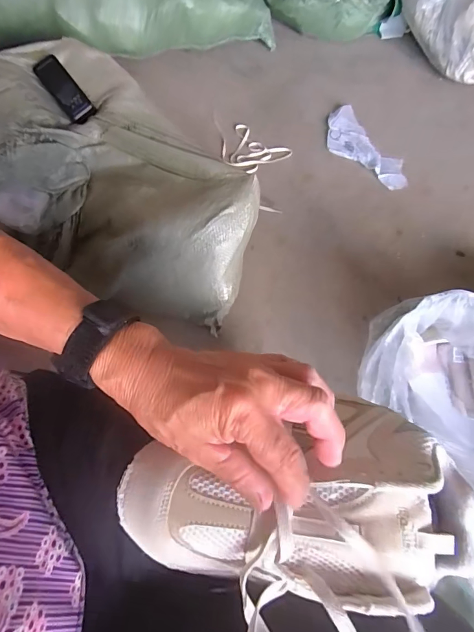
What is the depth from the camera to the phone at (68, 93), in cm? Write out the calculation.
Edges: (40, 59), (87, 120)
Real size across the view ~ 15.3 cm
Apparent size = sqrt((87 - 40)**2 + (120 - 59)**2) = 77 px
Focal length ~ 400 px
Distance = focal length * real size / apparent size = 400 * 15.3 / 77 = 79.5 cm
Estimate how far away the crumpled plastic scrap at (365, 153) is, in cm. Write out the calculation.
Edges: (330, 113), (400, 189)
Real size across the view ~ 26.1 cm
Apparent size = sqrt((400 - 330)**2 + (189 - 113)**2) = 103 px
Distance = focal length * real size / apparent size = 400 * 26.1 / 103 = 101.4 cm
